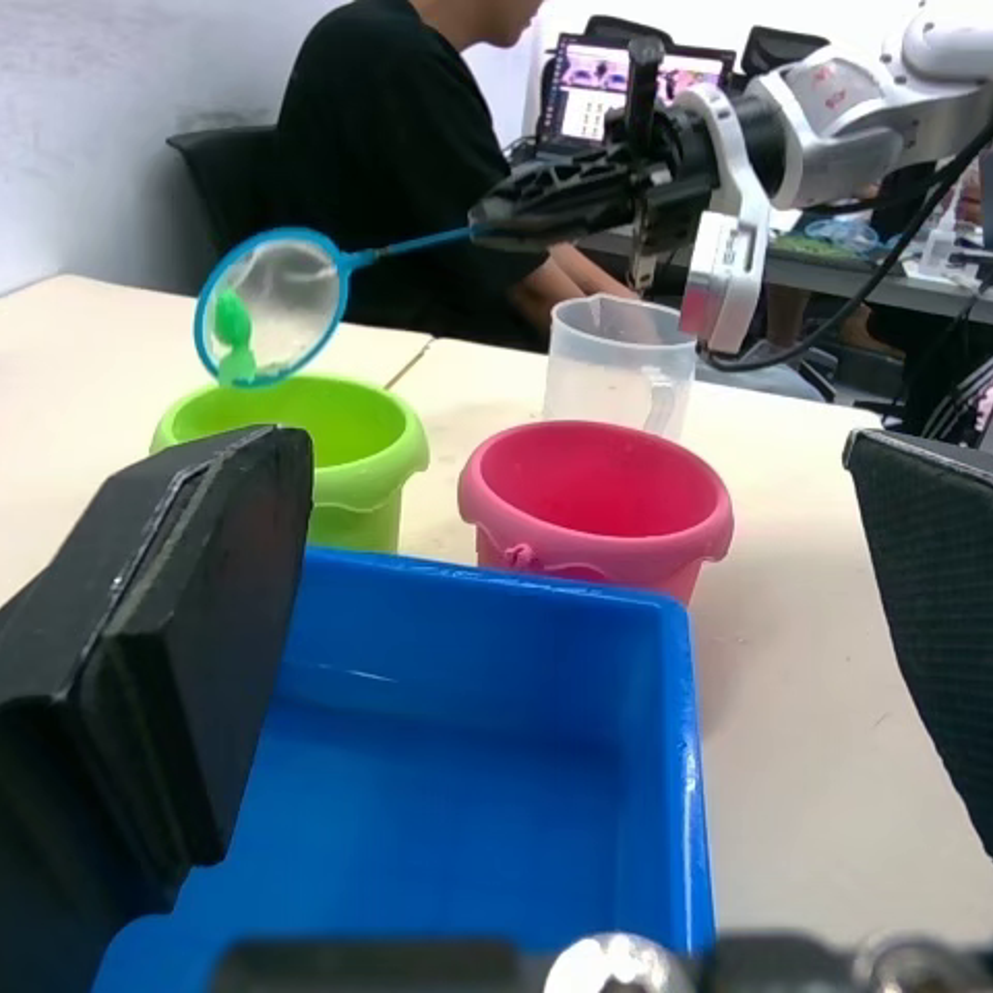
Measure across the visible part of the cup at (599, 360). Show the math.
Real size ≈ 8.5 cm
Edge pixels: (548, 352), (693, 375)
Size in pixels = √((693 − 548)² + (375 − 352)²) = 147 px
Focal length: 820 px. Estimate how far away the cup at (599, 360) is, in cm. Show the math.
Distance = focal length × real size ÷ size in pixels = 820 × 8.5 ÷ 147 = 47.4 cm
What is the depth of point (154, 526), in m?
0.066
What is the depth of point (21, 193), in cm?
77.8
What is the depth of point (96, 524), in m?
0.067
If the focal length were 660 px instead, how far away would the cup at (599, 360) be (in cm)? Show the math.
Distance = focal length × real size ÷ size in pixels = 660 × 8.5 ÷ 147 = 38.2 cm
